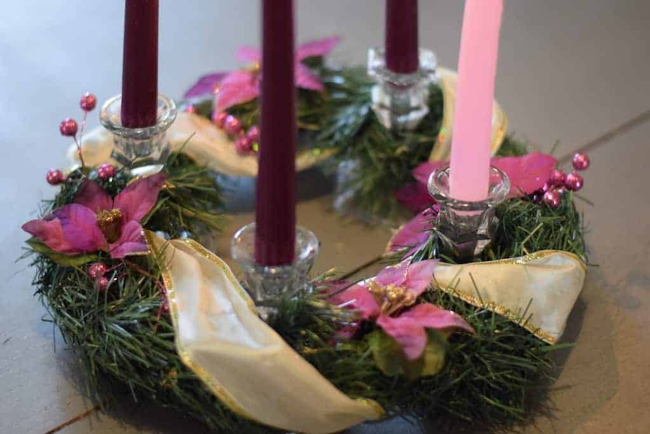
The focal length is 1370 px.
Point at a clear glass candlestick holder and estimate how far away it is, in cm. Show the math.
Location: (274, 276)
Edge pixels: (243, 270), (311, 266)
Size in pixels = sqrt((311 - 243)**2 + (270 - 266)**2) = 68 px
Real size ~ 3.7 cm
Depth = focal length * real size / size in pixels = 1370 * 3.7 / 68 = 74.5 cm
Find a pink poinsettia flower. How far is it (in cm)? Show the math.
Location: (513, 167)
Edge pixels: (396, 193), (555, 167)
Size in pixels = sqrt((555 - 396)**2 + (193 - 167)**2) = 161 px
Real size ~ 10.0 cm
Depth = focal length * real size / size in pixels = 1370 * 10.0 / 161 = 85.1 cm
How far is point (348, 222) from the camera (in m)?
0.933
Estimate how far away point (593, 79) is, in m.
1.082
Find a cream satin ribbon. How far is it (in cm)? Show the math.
Location: (520, 289)
Edge pixels: (435, 279), (578, 294)
Size in pixels = sqrt((578 - 435)**2 + (294 - 279)**2) = 144 px
Real size ~ 8.2 cm
Depth = focal length * real size / size in pixels = 1370 * 8.2 / 144 = 78.0 cm
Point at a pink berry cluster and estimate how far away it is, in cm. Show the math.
Location: (72, 132)
Edge pixels: (51, 184), (89, 93)
Size in pixels = sqrt((89 - 51)**2 + (184 - 93)**2) = 99 px
Real size ~ 6.3 cm
Depth = focal length * real size / size in pixels = 1370 * 6.3 / 99 = 87.2 cm
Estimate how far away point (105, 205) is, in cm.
81.9
